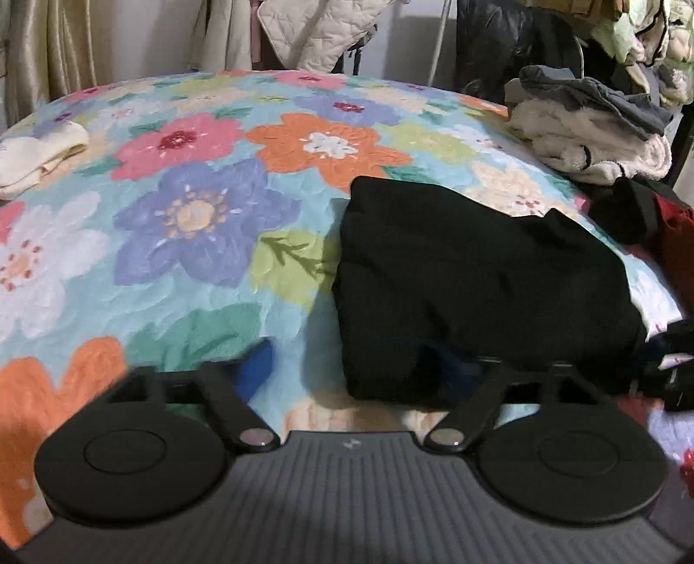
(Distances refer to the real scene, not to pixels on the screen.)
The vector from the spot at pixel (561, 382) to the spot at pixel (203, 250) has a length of 8 inches.
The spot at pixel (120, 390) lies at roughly 3 inches from the camera.
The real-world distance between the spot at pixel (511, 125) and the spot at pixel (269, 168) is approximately 19 inches.
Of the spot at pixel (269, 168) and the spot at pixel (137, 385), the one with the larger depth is the spot at pixel (269, 168).
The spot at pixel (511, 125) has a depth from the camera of 20 inches.
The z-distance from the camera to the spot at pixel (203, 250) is 8 inches.
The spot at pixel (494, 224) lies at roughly 9 inches from the camera.
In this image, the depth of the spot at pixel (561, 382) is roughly 3 inches.
